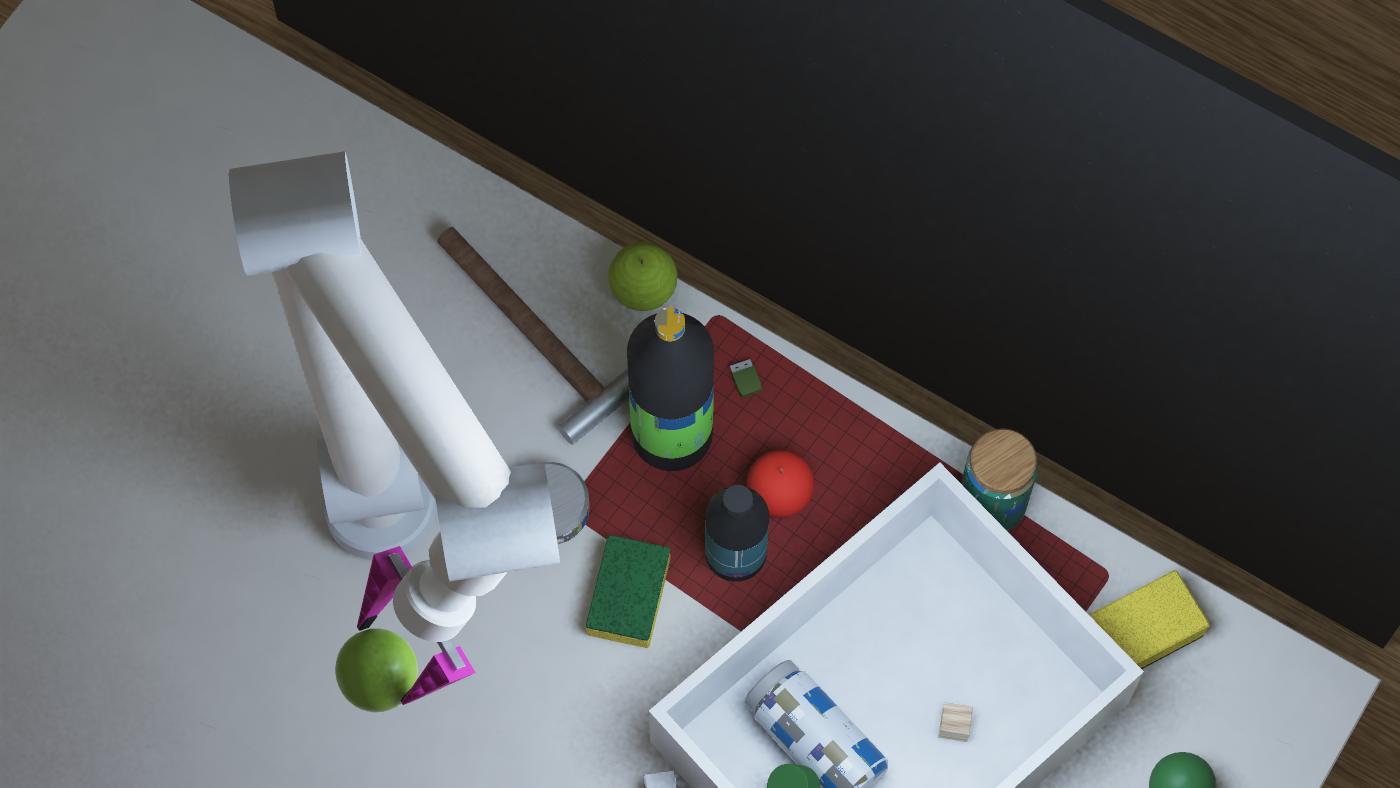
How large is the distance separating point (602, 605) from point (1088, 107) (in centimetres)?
72.0

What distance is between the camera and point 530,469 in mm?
2692

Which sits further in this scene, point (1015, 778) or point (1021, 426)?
point (1021, 426)

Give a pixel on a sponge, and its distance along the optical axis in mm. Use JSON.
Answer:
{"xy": [1153, 620], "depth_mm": 3229}

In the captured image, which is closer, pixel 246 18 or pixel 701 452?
pixel 701 452

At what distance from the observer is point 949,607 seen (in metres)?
3.273

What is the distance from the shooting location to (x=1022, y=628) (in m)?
3.264

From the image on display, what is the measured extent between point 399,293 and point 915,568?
2.107 ft

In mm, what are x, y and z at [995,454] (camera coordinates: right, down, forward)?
(304, 62, 3194)

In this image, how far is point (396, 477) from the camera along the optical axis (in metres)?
3.171

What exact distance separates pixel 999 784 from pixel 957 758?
0.134 meters

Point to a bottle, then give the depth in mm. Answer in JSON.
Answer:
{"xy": [736, 533], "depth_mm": 3165}

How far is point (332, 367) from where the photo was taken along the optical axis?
9.318 ft

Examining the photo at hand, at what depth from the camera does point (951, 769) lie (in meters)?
3.209

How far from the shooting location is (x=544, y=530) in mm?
2667

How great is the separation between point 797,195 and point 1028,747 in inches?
33.78

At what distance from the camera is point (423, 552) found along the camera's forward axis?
329.7cm

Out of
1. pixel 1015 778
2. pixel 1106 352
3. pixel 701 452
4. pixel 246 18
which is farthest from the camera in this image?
pixel 246 18

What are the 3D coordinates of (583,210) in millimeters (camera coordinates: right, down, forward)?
(-156, -246, 4169)
